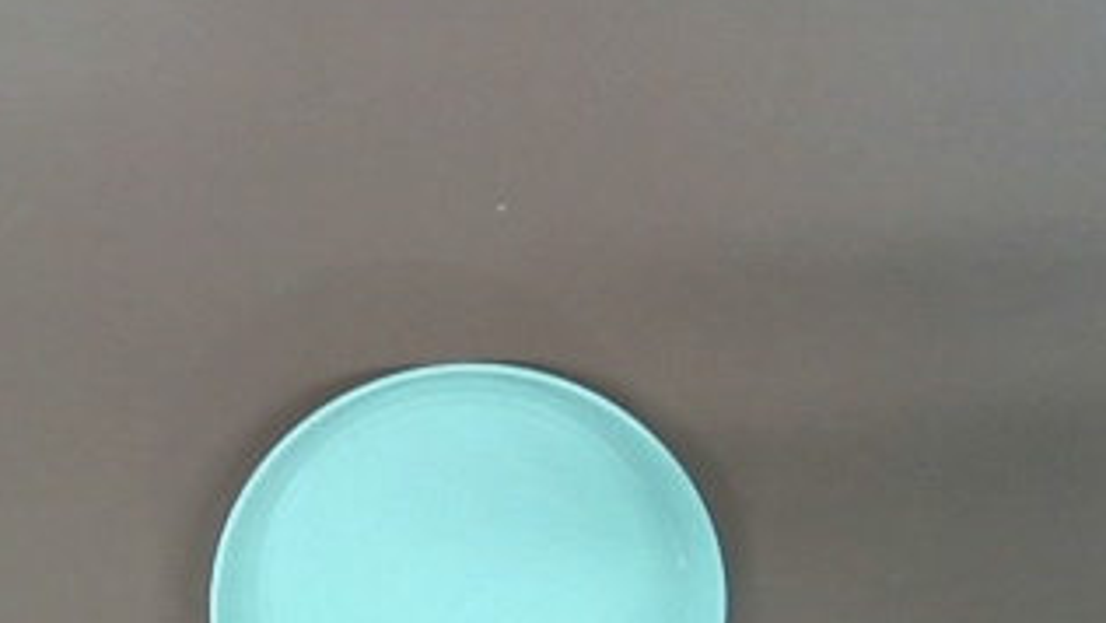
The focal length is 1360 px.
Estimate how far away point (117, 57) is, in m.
0.512
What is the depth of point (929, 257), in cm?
52.0
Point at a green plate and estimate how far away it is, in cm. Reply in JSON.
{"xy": [467, 572], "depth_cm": 54.0}
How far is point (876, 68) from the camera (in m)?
0.508
